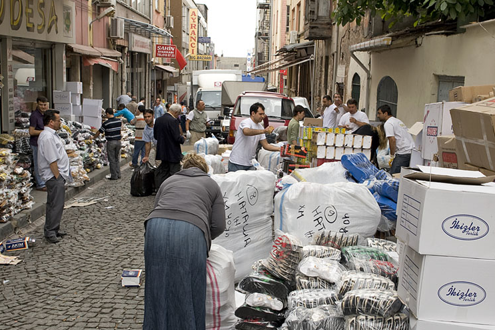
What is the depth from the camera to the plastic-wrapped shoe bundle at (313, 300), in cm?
388.1
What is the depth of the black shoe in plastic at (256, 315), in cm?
420.7
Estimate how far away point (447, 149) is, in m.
5.383
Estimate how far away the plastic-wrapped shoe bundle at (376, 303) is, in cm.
348.4
